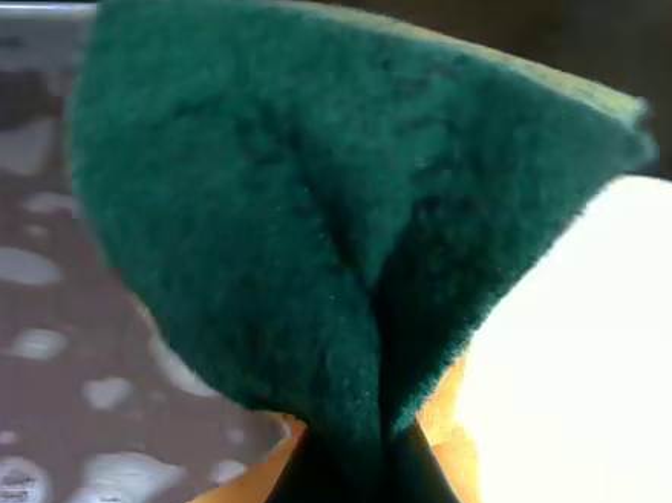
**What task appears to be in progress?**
Picking up or moving a cloth

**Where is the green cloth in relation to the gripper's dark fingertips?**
Pinched between them

**Is pixel [153, 146] farther from the camera than the point at [642, 373], or is it the other way around? Reply in plain English.**
Of the two, pixel [153, 146] and the point at [642, 373], the farther is the point at [642, 373].

**Depth estimate for pixel [533, 482], please. A rough figure will do. Reply in plain English.**
The depth at pixel [533, 482] is 0.22 m.

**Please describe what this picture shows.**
A gripper at the bottom edge holds a bunched dark green cloth, with an orange surface, a bright white area and a grey-brown surface with pale spots behind it.

**Give me the range from the camera to pixel [231, 242]. A rough figure will do. Reply in plain English.**
From the lens, pixel [231, 242] is about 0.10 m away.

**Assess if pixel [74, 45] is at a larger distance from the camera than pixel [505, 132].**
Yes.

